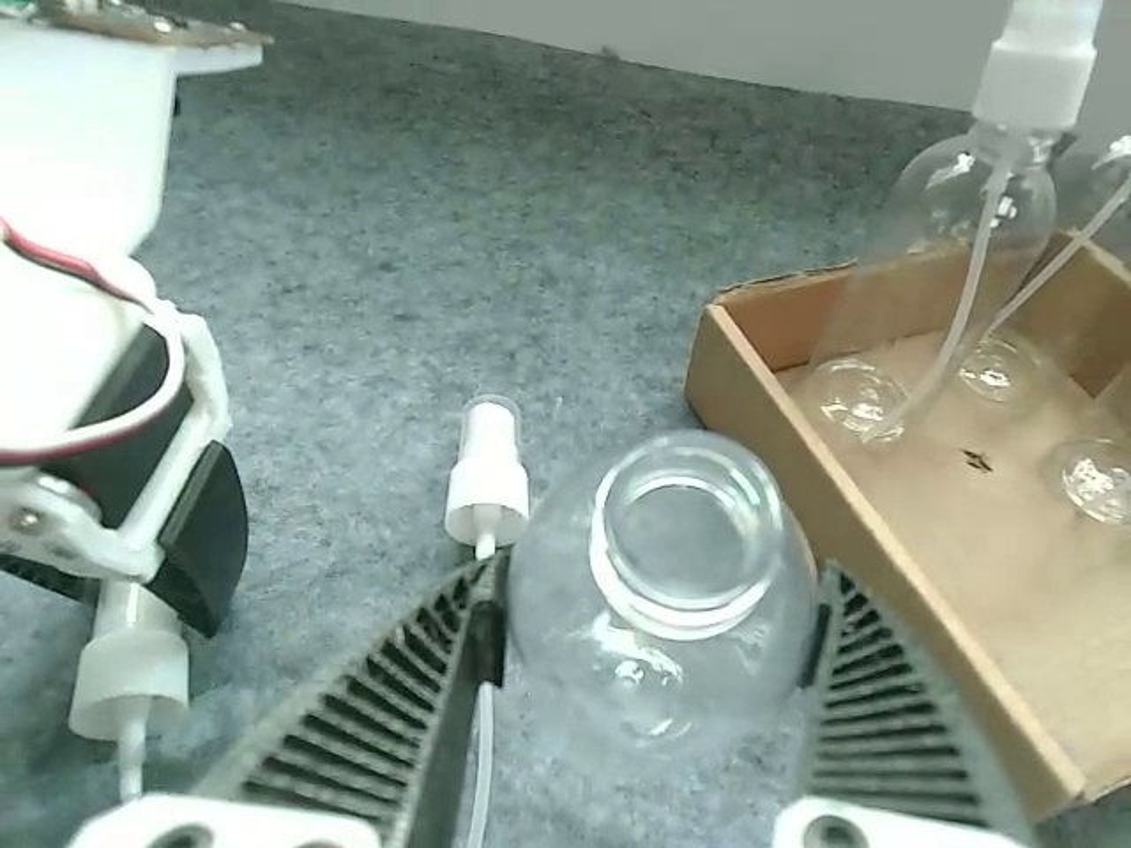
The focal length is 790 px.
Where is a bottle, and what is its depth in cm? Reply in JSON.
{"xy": [964, 228], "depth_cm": 20.8}
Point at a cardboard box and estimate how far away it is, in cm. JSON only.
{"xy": [1011, 583], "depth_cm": 23.4}
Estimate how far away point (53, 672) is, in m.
0.188
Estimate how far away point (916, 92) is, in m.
0.412
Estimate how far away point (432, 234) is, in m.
0.307
